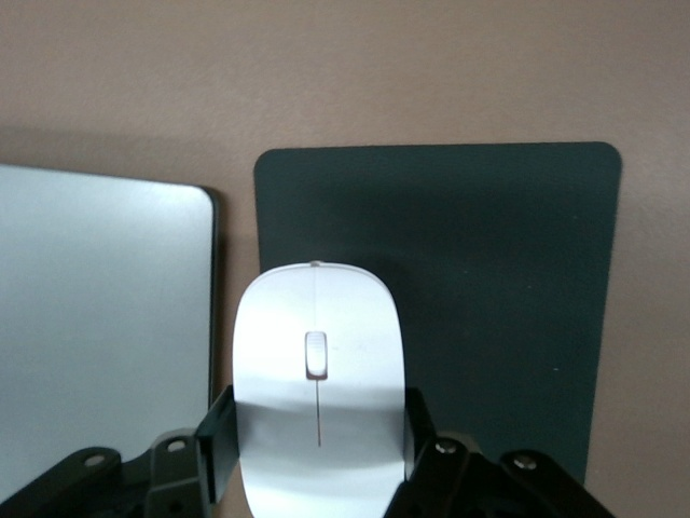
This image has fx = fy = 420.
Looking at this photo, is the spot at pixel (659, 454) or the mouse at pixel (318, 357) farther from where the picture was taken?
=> spot at pixel (659, 454)
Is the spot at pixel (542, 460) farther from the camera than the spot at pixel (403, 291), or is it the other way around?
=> spot at pixel (403, 291)
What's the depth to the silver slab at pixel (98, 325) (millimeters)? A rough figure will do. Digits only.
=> 199
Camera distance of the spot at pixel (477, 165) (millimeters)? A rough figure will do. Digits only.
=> 184
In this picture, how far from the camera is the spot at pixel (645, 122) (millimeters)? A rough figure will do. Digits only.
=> 178
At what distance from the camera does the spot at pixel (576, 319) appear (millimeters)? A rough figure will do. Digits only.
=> 197
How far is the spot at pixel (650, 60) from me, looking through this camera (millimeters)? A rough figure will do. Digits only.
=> 173
